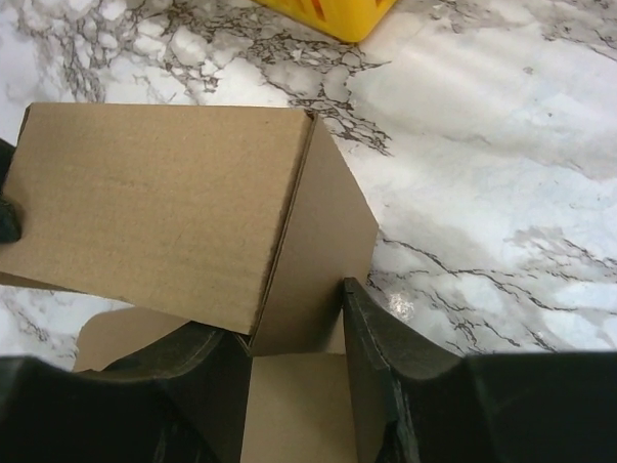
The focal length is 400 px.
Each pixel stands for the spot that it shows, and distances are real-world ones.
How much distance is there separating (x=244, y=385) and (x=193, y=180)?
2.34 inches

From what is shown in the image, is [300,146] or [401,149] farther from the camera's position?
[401,149]

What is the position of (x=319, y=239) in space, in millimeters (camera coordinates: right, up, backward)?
(3, -2, -120)

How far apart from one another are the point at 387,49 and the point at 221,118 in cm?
15.5

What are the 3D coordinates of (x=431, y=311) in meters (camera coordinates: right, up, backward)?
(0.055, -0.036, -0.179)

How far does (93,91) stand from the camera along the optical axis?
291mm

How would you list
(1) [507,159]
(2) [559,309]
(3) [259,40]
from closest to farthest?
(2) [559,309] → (1) [507,159] → (3) [259,40]

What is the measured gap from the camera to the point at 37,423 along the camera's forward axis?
1.45 inches

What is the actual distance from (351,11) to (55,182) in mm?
157

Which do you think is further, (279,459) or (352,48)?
(352,48)

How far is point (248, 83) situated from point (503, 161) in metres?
0.156

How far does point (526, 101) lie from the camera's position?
0.641 feet

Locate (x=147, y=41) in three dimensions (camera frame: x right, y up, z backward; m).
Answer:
(-0.116, 0.137, -0.291)

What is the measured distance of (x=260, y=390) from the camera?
18.8cm

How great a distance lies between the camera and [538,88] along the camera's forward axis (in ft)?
0.642

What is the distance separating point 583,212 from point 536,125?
0.048 meters

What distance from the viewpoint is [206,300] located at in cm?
9.9

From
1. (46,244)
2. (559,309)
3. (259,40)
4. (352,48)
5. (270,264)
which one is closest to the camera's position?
(270,264)

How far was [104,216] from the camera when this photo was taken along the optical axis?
0.117 metres

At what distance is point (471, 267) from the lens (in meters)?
0.179

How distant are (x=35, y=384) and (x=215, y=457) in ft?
0.189

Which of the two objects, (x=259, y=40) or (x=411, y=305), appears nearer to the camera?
(x=411, y=305)

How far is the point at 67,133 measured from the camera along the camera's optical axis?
0.424ft
